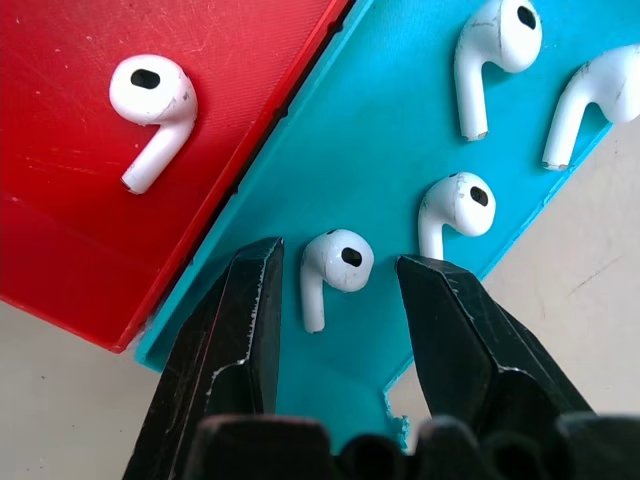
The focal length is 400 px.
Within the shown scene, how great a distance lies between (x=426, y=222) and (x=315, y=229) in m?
0.029

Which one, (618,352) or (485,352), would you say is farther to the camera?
(618,352)

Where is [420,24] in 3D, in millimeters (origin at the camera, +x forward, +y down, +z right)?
(91, -50, 25)

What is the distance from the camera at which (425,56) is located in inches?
3.68

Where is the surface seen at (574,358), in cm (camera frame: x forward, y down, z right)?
(12.5, 3.8, 8.3)

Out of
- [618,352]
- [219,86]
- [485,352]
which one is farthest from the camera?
[618,352]

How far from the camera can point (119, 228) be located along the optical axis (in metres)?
0.097

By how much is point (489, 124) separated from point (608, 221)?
0.047m

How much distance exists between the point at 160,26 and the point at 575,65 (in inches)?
3.93

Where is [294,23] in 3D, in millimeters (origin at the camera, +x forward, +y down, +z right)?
(88, -48, -4)

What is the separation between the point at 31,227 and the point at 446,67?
0.344 ft

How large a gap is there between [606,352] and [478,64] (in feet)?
0.331

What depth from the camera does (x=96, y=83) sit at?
0.088 meters

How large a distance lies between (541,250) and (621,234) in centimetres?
2.4

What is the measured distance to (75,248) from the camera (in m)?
0.093

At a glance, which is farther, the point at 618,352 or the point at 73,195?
the point at 618,352

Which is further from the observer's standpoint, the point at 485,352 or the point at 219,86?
the point at 219,86

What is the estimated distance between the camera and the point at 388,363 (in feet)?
0.379

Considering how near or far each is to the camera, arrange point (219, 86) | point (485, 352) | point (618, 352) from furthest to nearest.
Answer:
point (618, 352)
point (219, 86)
point (485, 352)

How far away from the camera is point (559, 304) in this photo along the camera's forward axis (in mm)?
118

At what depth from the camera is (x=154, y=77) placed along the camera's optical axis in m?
0.079

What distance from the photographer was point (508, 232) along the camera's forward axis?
11.0 centimetres

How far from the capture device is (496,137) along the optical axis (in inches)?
3.98
